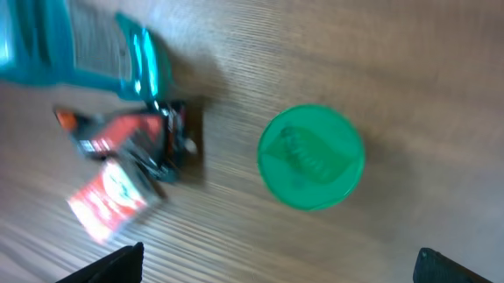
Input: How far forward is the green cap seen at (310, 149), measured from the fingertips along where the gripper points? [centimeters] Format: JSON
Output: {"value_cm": 8.7}
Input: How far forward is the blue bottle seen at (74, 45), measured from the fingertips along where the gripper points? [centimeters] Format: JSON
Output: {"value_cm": 13.4}
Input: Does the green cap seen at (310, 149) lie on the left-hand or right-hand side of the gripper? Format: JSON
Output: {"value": "right"}
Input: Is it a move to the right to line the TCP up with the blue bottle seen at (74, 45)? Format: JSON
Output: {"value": false}
